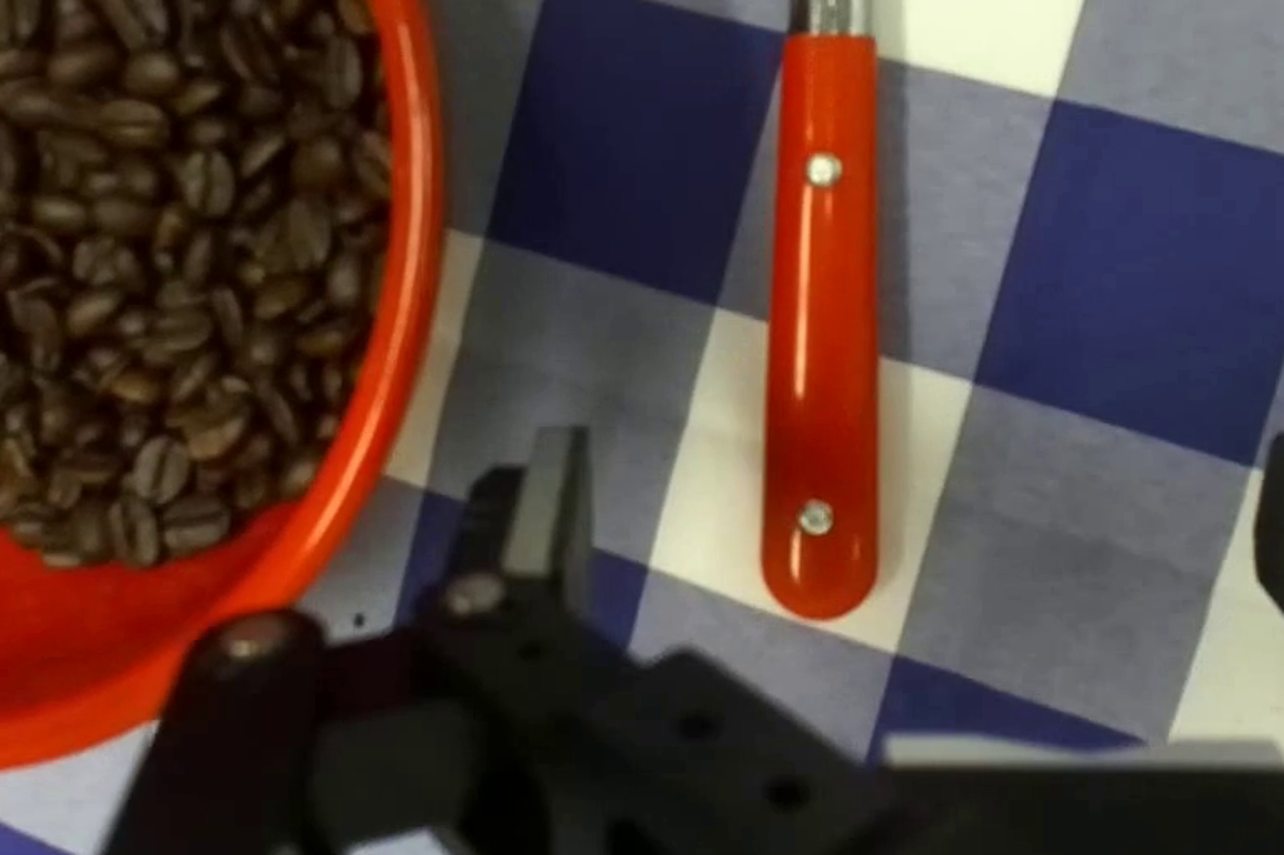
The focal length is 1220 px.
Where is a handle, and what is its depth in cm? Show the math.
Location: (817, 402)
Edge pixels: (820, 35), (820, 617)
Span in pixels = 617 - 35 = 582 px
True span: about 8.4 cm
Depth = focal length * true span / span in pixels = 1220 * 8.4 / 582 = 17.6 cm
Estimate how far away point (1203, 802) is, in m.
0.093
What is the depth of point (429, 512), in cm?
20.4
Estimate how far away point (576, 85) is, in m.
0.194
